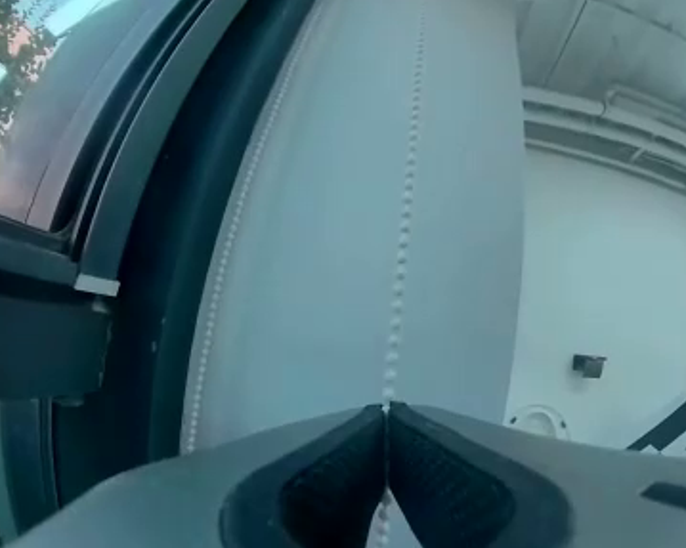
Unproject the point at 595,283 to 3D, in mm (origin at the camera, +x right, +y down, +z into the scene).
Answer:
(1592, 67, 1433)

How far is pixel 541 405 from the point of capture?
124.4 cm

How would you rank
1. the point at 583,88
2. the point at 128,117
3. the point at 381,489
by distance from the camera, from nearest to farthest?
the point at 381,489 < the point at 128,117 < the point at 583,88

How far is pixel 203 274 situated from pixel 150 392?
9.1 cm

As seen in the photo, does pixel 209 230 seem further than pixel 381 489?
Yes

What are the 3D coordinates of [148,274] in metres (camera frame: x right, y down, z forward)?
(-0.136, 0.000, 0.186)

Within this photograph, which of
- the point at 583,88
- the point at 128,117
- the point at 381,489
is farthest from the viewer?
the point at 583,88

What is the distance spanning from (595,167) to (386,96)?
230.7cm

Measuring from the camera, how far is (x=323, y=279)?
200 millimetres

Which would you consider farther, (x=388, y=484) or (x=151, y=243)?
(x=151, y=243)

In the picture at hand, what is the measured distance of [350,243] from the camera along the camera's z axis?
201mm

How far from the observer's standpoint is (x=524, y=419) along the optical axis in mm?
1241

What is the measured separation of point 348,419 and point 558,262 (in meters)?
1.957

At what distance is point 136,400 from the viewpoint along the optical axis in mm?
173

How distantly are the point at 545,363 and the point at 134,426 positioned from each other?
6.120 ft

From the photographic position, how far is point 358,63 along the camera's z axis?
9.18 inches

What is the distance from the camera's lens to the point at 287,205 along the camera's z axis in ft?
0.705

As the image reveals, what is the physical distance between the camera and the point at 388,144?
0.211 m

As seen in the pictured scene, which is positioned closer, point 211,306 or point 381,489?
point 381,489

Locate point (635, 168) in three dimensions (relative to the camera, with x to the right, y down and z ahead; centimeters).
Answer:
(211.5, -78.2, 141.8)

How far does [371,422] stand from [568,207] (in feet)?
7.040

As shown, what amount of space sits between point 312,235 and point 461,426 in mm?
158

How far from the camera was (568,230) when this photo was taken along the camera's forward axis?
1.535 meters
